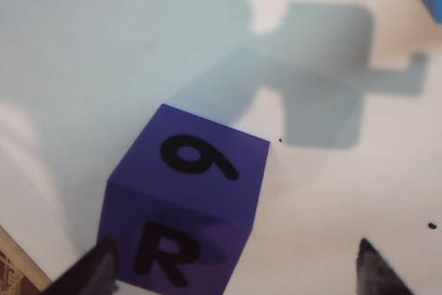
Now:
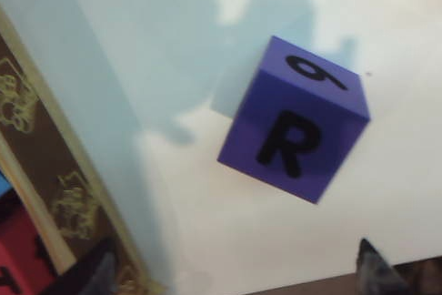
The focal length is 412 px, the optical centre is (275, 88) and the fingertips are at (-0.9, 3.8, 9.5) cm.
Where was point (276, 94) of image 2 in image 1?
[136, 204]
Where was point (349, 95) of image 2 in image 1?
[237, 187]
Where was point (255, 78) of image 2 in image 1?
[107, 190]
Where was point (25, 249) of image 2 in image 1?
out of view
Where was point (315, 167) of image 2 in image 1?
[201, 276]
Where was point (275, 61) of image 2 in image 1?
[141, 159]
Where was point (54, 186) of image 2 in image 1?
out of view
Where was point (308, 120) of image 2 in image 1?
[178, 230]
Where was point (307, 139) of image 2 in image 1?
[184, 249]
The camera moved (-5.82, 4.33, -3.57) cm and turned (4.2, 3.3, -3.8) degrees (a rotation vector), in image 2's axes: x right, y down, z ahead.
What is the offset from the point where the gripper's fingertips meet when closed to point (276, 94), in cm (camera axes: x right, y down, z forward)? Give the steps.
In image 1: (136, 204)
Lens distortion: small
Corrected for the turn = (136, 204) rotated by (-4.2, -3.3, 3.8) degrees = (97, 230)
Shift in x = 97 - 276 = -179 px
Pixels from centre = 97 - 275 = -178 px
Depth = (focal length · move right - pixels from centre · move ahead) / shift = (412 · (-5.82) - (-178) · (-3.57)) / (-179) = (-2397.84 - 635.46) / (-179) = -3033.3 / (-179) = 16.9 cm
Right of the camera = (x - centre x) · depth / focal length = (276 - 275) · 16.9 / 412 = 0.0 cm
Down from the camera = (y - centre y) · depth / focal length = (94 - 88) · 16.9 / 412 = 0.2 cm
From the fingertips = (right, down, depth) - fingertips = (0.0, 0.2, 16.9) - (-0.9, 3.8, 9.5) = (0.9, -3.6, 7.4) cm
Between the fingers? no
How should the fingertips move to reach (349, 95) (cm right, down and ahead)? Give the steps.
In image 1: (237, 187)
Lens distortion: small
Corrected for the turn = (237, 187) rotated by (-4.2, -3.3, 3.8) degrees = (204, 217)
Shift in x = 204 - 349 = -145 px
Pixels from centre = 204 - 275 = -71 px
Depth = (focal length · move right - pixels from centre · move ahead) / shift = (412 · (-5.82) - (-71) · (-3.57)) / (-145) = (-2397.84 - 253.47) / (-145) = -2651.31 / (-145) = 18.3 cm
Right of the camera = (x - centre x) · depth / focal length = (349 - 275) · 18.3 / 412 = 3.3 cm
Down from the camera = (y - centre y) · depth / focal length = (95 - 88) · 18.3 / 412 = 0.3 cm
From the fingertips = (right, down, depth) - fingertips = (3.3, 0.3, 18.3) - (-0.9, 3.8, 9.5) = (4.2, -3.5, 8.8) cm
Between the fingers? no
